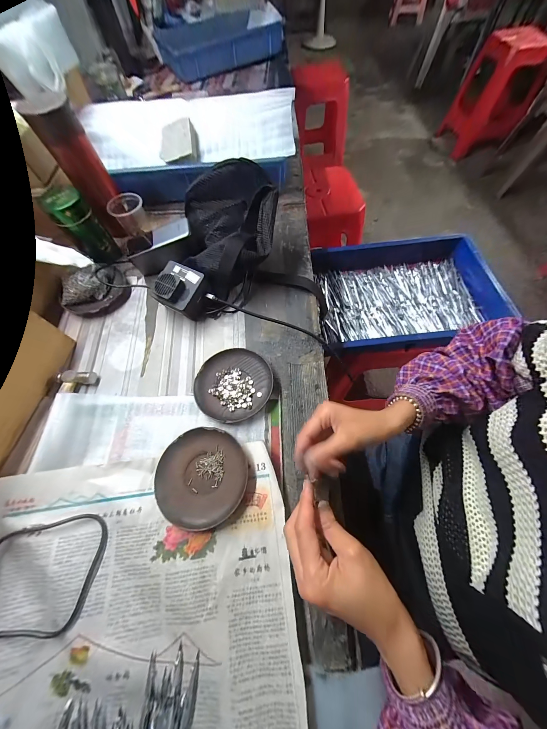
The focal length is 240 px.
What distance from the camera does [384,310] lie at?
57.7cm

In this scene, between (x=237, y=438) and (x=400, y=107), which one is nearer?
(x=237, y=438)

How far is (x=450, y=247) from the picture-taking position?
623 mm

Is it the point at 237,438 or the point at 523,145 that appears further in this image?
the point at 523,145

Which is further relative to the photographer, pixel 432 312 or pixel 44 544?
pixel 432 312

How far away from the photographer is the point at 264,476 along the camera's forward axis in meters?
0.320

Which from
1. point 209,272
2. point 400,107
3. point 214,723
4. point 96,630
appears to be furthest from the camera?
point 400,107

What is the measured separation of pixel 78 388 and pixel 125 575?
266mm

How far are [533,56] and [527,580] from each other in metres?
2.426

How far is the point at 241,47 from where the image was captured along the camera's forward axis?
770 mm

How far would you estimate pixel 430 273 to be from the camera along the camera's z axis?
2.020ft

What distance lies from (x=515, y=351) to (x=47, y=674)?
61.1cm

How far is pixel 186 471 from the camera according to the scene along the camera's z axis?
0.324m

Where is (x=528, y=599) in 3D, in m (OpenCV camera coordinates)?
(0.215, 0.198, 0.205)

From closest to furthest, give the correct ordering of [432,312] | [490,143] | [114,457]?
[114,457], [432,312], [490,143]

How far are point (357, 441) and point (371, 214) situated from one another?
1.559m

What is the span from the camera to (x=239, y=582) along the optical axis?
275mm

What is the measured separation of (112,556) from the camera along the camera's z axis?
0.287 metres

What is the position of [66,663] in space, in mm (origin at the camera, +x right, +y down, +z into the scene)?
(-213, 309, 251)

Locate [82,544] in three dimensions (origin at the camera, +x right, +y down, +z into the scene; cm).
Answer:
(-22.6, 21.3, 28.8)

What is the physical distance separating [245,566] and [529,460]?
315 millimetres

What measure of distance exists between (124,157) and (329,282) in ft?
1.718

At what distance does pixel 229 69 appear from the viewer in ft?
2.759
